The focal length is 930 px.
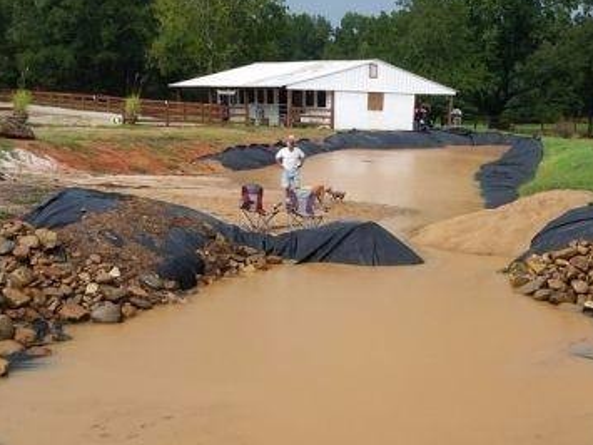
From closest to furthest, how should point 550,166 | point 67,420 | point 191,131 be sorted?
point 67,420
point 550,166
point 191,131

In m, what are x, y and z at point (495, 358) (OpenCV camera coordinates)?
(2.32, 1.59, 10.68)

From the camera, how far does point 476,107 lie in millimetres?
62111

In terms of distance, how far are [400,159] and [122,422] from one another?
2830 centimetres

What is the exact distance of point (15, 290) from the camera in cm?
1196

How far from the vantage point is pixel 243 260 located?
15.2 m

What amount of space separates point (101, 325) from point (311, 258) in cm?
469

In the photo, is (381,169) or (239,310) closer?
(239,310)

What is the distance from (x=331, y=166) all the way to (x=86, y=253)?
19.9 m

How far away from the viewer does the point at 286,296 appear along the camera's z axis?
13.6 metres

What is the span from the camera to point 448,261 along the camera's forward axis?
1617 centimetres

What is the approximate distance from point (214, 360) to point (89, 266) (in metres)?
3.22

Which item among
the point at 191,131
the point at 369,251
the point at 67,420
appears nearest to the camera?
the point at 67,420

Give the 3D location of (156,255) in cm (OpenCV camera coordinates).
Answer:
(-203, 48, 1375)

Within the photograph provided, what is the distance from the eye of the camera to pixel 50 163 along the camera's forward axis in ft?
83.6

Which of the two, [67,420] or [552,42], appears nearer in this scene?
[67,420]

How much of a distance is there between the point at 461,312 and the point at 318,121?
1351 inches

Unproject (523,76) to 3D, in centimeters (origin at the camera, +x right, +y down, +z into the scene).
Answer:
(1460, -940, 5936)

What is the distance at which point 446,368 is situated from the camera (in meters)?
10.3

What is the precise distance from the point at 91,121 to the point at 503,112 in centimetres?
2953

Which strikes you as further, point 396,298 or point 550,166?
point 550,166

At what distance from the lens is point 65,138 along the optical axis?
95.7ft

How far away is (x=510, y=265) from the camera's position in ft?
50.6
